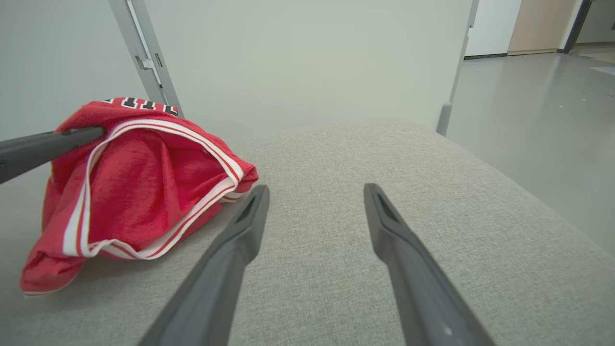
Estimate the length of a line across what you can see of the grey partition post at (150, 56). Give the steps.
Real size ≈ 8.1 cm
Endpoints: (134, 63), (162, 53)
Size in the image = √((162 - 134)² + (63 - 53)²) = 30 px
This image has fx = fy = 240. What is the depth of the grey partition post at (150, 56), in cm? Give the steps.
Depth = focal length × real size / size in the image = 240 × 8.1 / 30 = 64.8 cm
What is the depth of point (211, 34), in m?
0.631
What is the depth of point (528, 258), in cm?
20.4
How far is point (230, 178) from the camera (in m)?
0.231
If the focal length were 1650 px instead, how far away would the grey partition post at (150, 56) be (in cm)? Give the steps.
Depth = focal length × real size / size in the image = 1650 × 8.1 / 30 = 445.5 cm
